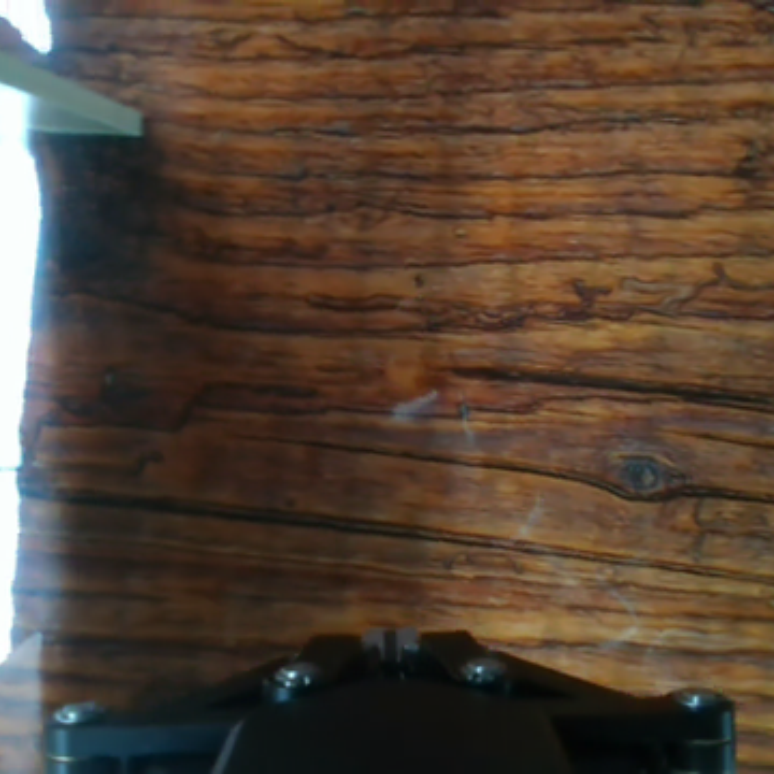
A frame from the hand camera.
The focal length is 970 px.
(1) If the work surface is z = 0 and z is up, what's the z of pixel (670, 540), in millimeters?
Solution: 0
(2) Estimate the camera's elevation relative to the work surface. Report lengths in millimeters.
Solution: 518
